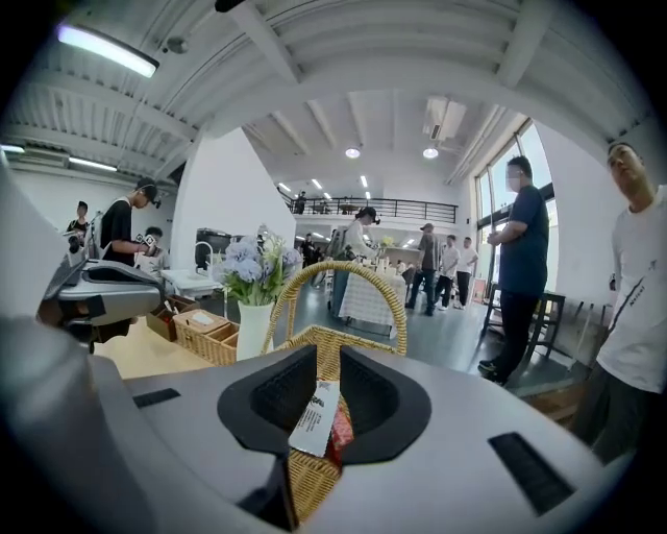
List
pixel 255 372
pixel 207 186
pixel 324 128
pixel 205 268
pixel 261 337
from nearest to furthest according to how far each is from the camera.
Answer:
pixel 255 372, pixel 261 337, pixel 205 268, pixel 207 186, pixel 324 128

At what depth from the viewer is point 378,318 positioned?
164.1 cm

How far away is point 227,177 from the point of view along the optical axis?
221.4 centimetres

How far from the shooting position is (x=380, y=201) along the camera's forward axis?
5210mm

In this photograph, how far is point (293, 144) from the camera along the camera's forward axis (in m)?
4.12

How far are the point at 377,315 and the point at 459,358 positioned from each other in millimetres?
969

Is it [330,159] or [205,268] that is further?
[330,159]

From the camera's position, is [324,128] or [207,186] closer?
[207,186]

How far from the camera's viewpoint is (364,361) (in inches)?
3.20

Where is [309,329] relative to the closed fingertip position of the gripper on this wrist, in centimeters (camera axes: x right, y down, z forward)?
(-3.2, 5.0, 15.1)

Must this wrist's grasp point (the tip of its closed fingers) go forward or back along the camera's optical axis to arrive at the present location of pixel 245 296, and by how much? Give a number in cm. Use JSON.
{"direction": "forward", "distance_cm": 17.6}

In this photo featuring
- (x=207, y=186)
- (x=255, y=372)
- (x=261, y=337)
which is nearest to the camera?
(x=255, y=372)

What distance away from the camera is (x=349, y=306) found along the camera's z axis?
1.76 metres

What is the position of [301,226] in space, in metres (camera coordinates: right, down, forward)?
(-1.149, -1.594, 5.820)

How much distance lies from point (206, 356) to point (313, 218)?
19.020 feet

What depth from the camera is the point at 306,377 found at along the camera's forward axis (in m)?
0.09

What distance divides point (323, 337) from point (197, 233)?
245.4cm

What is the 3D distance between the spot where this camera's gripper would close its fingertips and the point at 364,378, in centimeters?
3.9

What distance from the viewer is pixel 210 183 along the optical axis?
6.169 ft

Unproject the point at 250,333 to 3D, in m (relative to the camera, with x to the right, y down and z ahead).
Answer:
(-0.172, 0.137, 0.300)

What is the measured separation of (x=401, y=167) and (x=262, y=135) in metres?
4.53

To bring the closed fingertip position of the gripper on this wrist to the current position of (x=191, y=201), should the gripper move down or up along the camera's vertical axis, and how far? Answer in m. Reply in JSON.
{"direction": "up", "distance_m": 0.967}

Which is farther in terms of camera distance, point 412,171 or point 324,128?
point 412,171

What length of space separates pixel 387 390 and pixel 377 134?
540.2cm

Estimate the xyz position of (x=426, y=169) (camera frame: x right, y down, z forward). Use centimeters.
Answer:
(321.1, -336.9, 435.8)

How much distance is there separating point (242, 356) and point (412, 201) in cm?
586.2

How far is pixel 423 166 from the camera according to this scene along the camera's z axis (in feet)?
14.19
